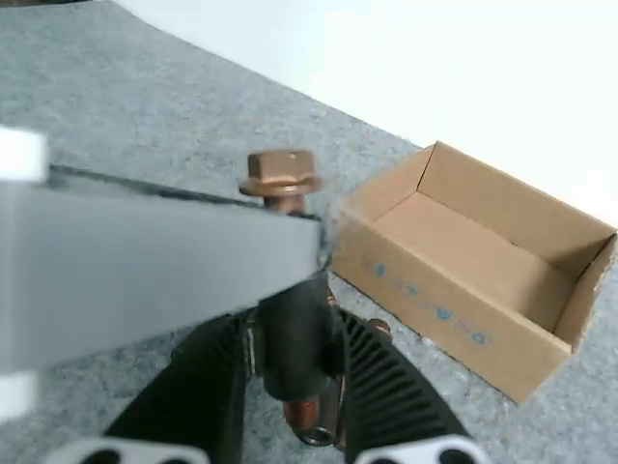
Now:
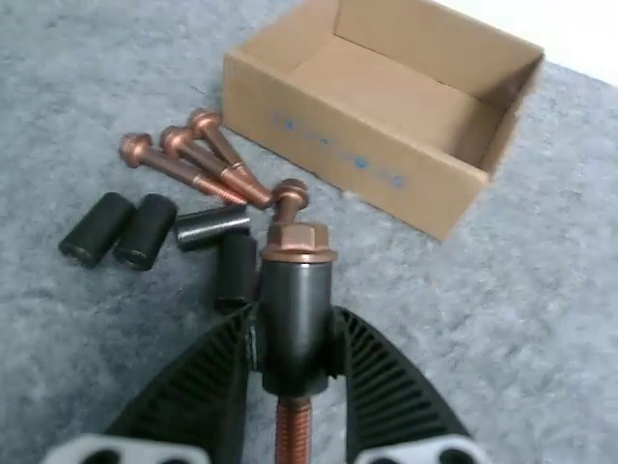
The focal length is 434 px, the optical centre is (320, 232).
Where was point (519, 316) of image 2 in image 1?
out of view
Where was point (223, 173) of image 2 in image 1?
hidden
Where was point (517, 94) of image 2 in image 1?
[589, 265]
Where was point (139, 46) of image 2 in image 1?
hidden
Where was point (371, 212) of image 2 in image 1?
[447, 361]
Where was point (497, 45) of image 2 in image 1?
[572, 221]
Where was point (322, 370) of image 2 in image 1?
on the gripper
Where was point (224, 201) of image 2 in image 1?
hidden
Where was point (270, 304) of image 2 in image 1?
on the gripper
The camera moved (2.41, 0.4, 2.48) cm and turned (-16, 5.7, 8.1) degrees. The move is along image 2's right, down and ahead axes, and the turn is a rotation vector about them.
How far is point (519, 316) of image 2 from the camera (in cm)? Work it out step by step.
Same point in image 1: out of view, so can't triangulate
Depth by eye ≈ 22.3 cm
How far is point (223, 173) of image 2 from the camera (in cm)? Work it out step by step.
Same point in image 1: hidden, so can't triangulate
Depth by eye ≈ 23.1 cm
